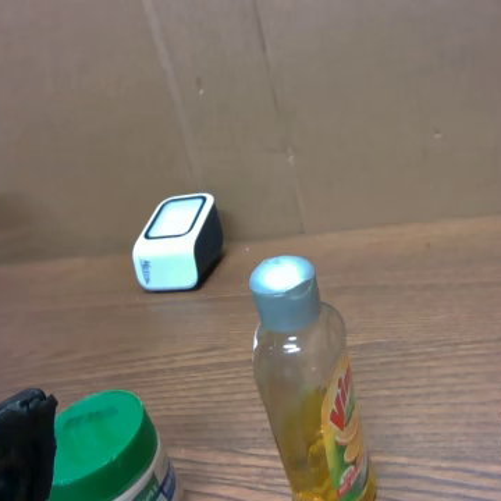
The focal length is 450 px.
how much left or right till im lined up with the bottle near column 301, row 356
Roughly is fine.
right: 4 mm
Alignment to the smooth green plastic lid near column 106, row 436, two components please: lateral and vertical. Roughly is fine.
left: 105 mm / down: 129 mm
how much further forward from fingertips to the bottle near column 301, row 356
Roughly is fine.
99 mm
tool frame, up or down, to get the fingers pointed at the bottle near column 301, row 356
down
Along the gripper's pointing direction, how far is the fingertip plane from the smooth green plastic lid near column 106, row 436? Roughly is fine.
112 mm
